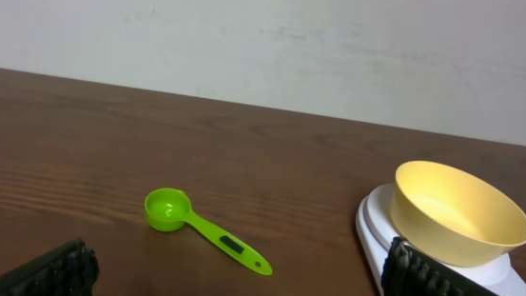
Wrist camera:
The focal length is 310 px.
**In the frame, is the bowl at 457,218 right or left of the jaws?**
right

**Say left or right: where is the gripper relative to the white scale at 493,275 in the picture?**
left

**Can you tell me whether moving the gripper 20 centimeters forward would bring its fingertips beyond the white scale at 493,275? (Y/N)**
Y

**On screen, relative to the bowl at 457,218, is the white scale at 493,275 up or down?**
down

